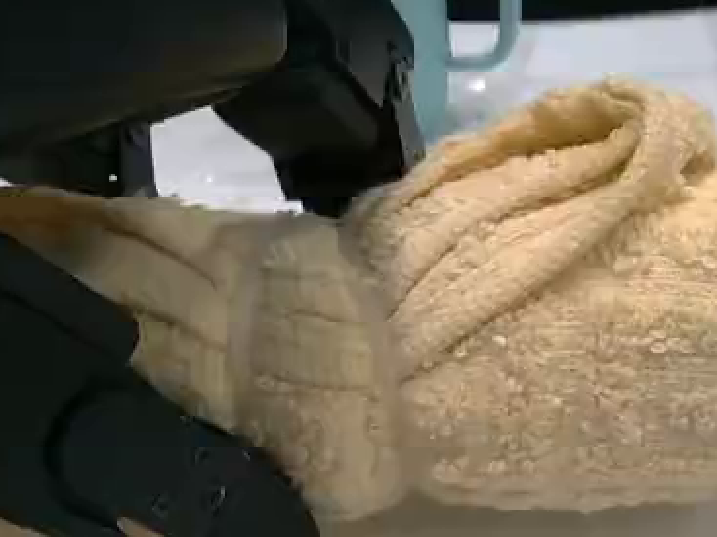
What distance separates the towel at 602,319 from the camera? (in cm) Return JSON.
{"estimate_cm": 10.9}
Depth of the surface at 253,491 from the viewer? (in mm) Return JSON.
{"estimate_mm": 103}
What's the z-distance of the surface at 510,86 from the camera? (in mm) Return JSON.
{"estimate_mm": 348}
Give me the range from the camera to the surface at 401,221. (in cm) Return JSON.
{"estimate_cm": 11.7}
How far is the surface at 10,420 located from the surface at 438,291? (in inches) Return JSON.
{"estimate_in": 2.3}
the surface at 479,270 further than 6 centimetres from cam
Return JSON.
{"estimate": true}
